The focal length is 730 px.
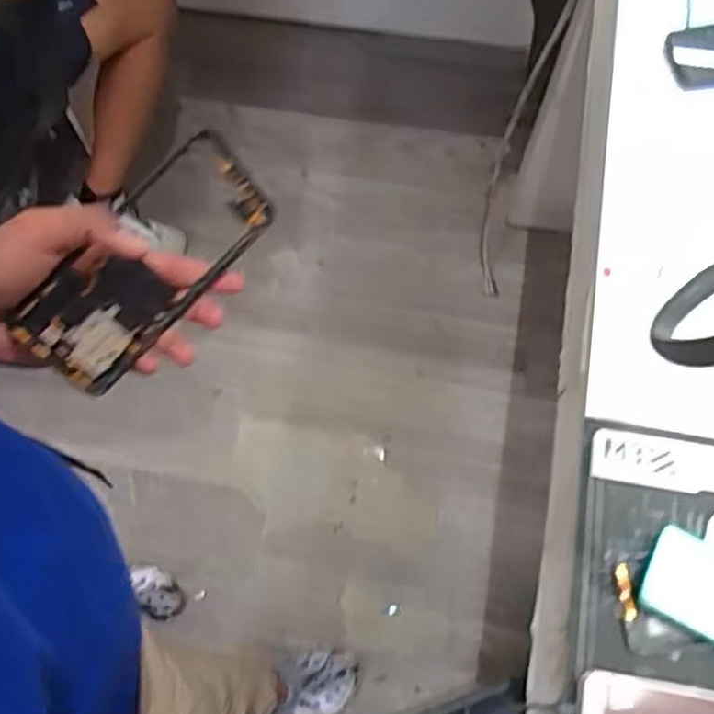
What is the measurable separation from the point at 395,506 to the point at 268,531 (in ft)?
0.83

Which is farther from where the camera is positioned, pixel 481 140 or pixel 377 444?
pixel 481 140

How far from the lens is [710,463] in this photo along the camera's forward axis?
2.165ft

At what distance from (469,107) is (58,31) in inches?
38.02

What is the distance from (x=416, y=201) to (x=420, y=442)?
1.867 ft

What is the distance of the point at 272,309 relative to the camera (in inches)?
61.83

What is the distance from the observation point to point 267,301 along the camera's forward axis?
5.157ft

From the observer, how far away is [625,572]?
0.62 metres

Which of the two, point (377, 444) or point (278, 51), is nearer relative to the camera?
point (377, 444)

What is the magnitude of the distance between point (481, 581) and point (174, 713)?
820 millimetres

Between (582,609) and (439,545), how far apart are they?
78.3 centimetres

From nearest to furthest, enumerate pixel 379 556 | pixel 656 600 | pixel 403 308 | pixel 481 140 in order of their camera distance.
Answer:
pixel 656 600 < pixel 379 556 < pixel 403 308 < pixel 481 140

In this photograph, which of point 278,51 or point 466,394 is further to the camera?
point 278,51

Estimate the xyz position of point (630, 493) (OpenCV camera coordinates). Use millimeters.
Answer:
(242, 121, 649)

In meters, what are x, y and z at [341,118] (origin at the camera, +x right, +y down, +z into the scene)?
(-0.038, -0.565, 1.745)

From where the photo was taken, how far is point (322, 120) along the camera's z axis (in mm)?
1735

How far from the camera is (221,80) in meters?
1.75

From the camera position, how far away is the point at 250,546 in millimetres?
1392

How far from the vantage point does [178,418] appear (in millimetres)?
1446

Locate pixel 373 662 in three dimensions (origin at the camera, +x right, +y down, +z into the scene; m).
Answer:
(0.029, 0.544, 1.281)

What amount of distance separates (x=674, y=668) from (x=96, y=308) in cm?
52.2

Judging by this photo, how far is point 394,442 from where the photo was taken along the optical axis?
1.46 metres

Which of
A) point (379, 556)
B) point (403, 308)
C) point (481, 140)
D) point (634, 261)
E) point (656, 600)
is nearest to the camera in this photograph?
point (656, 600)
